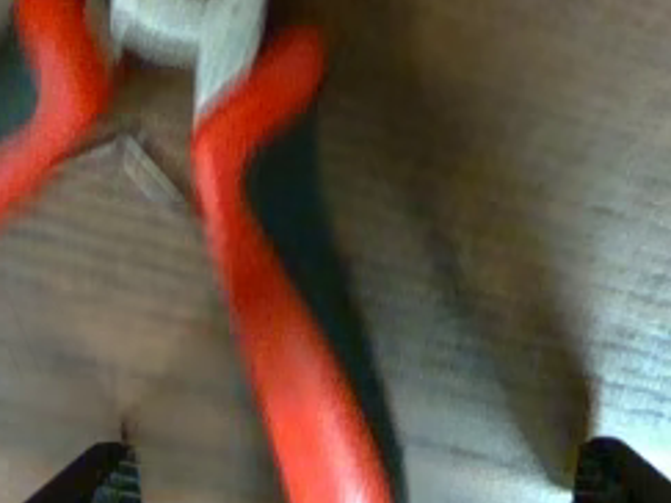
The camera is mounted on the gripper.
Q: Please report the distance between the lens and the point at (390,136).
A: 8.3 cm.
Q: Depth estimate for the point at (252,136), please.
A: 7.2 cm.
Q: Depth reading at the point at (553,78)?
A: 8.1 cm.
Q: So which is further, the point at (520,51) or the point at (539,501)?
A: The point at (539,501).
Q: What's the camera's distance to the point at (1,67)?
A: 7.2 cm.
